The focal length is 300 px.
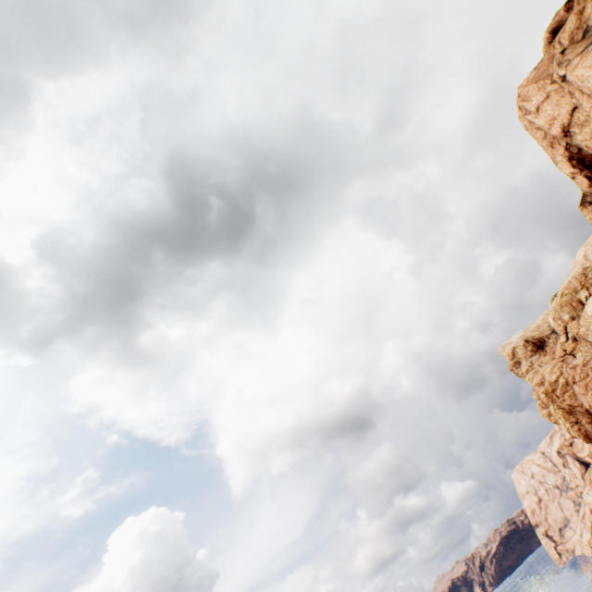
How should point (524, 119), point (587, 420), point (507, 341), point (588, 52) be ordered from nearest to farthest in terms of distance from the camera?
point (588, 52) → point (524, 119) → point (587, 420) → point (507, 341)

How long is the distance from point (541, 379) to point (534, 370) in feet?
10.0

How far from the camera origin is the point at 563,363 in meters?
51.8

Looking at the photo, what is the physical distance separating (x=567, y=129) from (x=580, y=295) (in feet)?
179

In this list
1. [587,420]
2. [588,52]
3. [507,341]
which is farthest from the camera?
[507,341]

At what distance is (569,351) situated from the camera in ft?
173

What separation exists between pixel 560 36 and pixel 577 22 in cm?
71

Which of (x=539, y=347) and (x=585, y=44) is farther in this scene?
(x=539, y=347)

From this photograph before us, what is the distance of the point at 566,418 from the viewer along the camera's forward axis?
166 ft

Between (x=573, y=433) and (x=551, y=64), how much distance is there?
203 feet

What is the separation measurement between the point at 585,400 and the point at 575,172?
50015 mm

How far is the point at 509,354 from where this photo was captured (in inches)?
2581

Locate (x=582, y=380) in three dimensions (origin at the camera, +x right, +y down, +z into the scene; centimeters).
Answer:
(4537, 1341, 4691)

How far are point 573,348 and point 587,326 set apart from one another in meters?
5.47

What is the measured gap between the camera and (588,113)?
11.5 meters

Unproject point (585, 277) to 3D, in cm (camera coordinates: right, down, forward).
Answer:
(5064, -331, 5169)

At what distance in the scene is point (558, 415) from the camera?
53062mm

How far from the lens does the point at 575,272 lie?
174ft

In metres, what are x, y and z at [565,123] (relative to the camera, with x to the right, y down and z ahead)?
(12.38, -7.92, 13.59)

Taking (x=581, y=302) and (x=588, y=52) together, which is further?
(x=581, y=302)

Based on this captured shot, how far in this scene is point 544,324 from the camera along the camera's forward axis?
6400 centimetres

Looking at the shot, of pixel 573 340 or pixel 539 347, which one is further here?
pixel 539 347

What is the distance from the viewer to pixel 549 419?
2199 inches
